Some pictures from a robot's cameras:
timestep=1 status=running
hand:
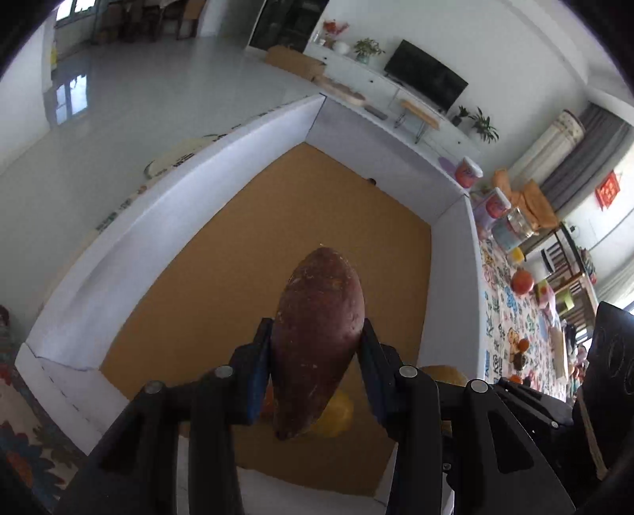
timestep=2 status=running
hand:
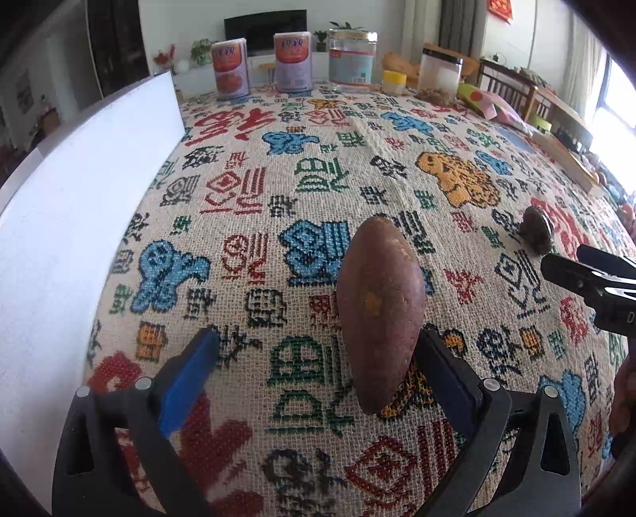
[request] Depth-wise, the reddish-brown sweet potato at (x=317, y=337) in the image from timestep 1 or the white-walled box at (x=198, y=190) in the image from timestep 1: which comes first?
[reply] reddish-brown sweet potato
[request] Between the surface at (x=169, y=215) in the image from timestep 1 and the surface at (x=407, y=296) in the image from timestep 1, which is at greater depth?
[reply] surface at (x=407, y=296) in the image from timestep 1
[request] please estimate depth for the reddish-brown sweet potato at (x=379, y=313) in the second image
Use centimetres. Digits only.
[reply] 8.7
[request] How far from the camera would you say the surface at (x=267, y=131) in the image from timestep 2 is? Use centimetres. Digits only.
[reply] 25.0
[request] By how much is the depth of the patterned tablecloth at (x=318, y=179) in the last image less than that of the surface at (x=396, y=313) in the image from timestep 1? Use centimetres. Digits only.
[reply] 9.4
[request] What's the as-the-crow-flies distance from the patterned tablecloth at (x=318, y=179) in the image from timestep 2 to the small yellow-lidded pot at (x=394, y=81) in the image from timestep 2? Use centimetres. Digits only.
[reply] 35.1
